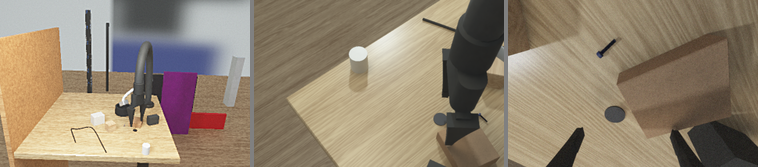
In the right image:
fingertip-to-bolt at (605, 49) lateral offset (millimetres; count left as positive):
19
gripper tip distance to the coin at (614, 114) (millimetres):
33
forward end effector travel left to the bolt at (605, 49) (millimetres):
26
